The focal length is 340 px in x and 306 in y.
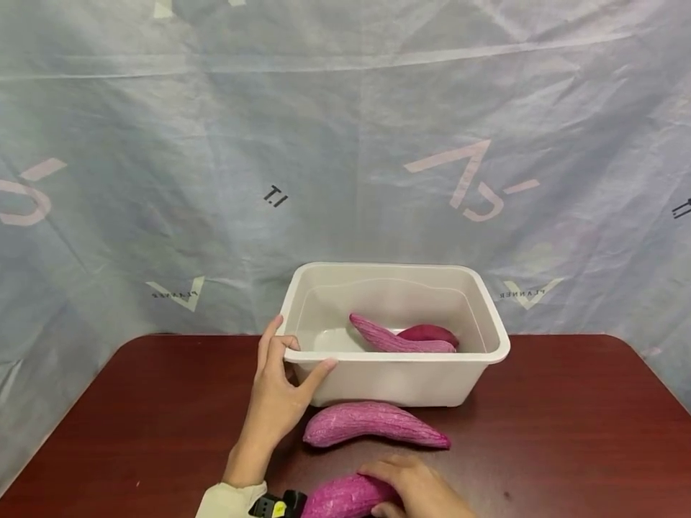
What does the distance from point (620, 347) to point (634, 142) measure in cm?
47.5

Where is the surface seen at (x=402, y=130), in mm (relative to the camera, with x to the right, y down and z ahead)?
(71, -177, 416)

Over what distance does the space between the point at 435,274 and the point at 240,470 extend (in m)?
0.41

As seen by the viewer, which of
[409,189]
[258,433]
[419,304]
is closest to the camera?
[258,433]

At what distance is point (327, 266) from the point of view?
59.6 centimetres

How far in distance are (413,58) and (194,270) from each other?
46.9 cm

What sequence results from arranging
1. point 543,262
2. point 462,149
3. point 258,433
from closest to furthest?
point 258,433
point 462,149
point 543,262

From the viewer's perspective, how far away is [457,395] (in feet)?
1.70

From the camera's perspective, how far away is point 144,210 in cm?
51.5

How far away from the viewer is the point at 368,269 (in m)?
0.59

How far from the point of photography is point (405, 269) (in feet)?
1.94

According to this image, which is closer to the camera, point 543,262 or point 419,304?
point 543,262

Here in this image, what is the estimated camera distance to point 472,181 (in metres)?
0.46

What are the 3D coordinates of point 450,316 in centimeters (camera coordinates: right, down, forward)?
(20.7, 12.6, 65.2)

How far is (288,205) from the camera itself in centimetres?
53.6

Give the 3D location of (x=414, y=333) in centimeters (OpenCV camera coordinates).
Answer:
(13.0, 15.5, 62.4)

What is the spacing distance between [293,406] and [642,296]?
647 millimetres

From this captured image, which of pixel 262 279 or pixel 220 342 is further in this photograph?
pixel 220 342

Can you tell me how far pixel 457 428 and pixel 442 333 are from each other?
0.17 m

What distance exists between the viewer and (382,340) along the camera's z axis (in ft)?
1.99

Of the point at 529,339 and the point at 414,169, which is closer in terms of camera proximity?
the point at 414,169

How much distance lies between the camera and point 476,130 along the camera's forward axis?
41.0 cm

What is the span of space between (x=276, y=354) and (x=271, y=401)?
6.0 cm
